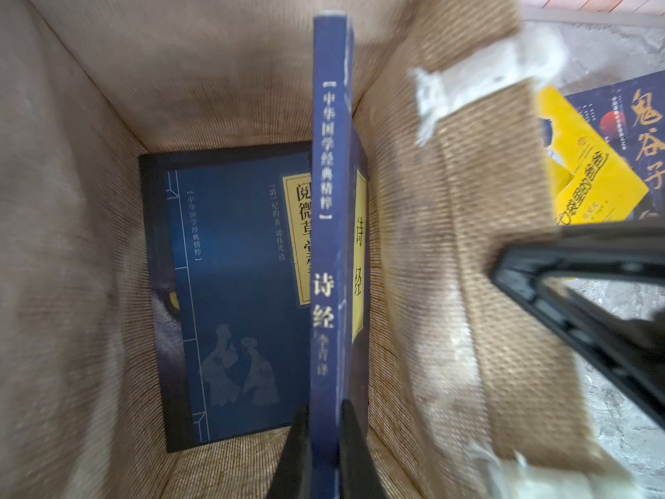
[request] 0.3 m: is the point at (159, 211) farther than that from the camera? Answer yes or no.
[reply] no
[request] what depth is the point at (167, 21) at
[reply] 0.105 m
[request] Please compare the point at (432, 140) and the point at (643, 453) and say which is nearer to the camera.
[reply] the point at (432, 140)
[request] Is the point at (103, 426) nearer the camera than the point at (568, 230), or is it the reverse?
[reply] the point at (568, 230)
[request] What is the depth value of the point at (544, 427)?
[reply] 0.090 m
